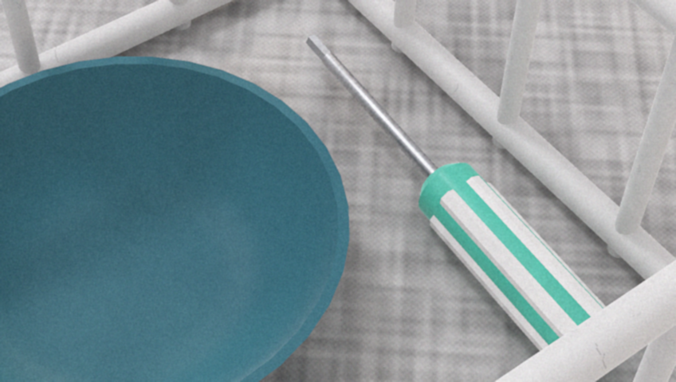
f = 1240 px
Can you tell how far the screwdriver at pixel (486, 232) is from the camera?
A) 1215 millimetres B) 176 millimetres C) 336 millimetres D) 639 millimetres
C) 336 millimetres
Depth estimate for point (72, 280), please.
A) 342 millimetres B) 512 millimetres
A) 342 millimetres
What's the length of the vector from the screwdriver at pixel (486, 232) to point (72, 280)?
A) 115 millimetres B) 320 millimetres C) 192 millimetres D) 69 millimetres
A) 115 millimetres
